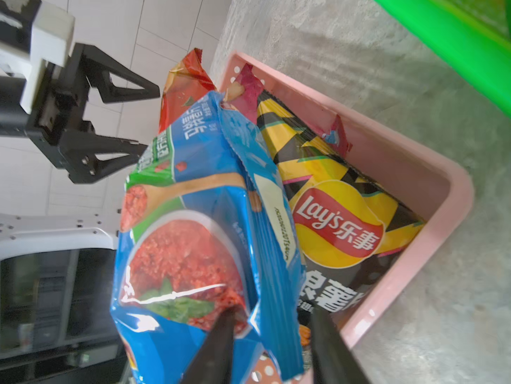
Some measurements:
**my fingertips and the black bag at [339, 224]: how far apart?**
7.0 centimeters

